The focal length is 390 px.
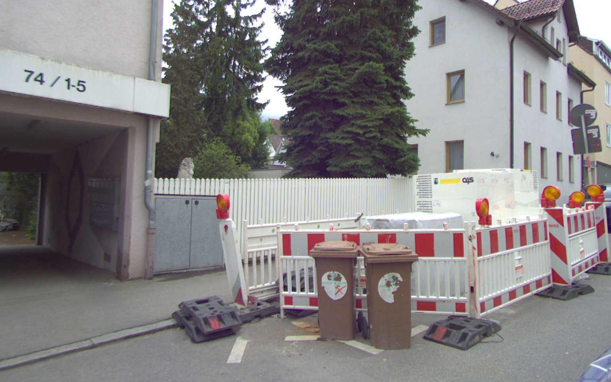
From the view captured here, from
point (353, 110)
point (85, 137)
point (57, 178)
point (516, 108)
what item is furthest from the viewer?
point (516, 108)

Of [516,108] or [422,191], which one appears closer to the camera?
[422,191]

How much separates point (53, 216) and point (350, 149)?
8.89m

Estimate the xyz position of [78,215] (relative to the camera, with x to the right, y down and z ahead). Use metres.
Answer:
(-5.33, 0.56, 9.00)

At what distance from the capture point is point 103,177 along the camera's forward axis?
7.04 metres

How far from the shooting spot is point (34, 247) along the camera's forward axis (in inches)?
459

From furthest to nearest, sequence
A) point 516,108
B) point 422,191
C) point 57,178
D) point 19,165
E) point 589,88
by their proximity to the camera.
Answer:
point 589,88, point 516,108, point 19,165, point 57,178, point 422,191

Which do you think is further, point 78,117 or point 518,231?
point 78,117

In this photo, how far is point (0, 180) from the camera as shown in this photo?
1841cm

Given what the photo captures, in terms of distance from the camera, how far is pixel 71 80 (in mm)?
5011

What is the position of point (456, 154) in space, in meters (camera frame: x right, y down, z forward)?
(6.69, -1.59, 17.63)

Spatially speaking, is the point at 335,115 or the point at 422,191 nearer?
the point at 422,191

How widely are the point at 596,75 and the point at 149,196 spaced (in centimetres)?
2850

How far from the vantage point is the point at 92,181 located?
24.5ft

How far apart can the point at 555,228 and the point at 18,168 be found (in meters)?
14.3

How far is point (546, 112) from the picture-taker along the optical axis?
17.9m

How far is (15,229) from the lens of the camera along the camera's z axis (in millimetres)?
21310

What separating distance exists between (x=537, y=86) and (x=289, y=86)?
12074 mm

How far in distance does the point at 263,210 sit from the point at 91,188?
11.2 ft

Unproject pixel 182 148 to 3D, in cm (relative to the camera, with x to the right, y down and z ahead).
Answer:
(-581, -192, 1820)

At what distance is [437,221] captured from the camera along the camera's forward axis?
5126 millimetres

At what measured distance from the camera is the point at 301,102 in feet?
38.6

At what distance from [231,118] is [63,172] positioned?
787 inches
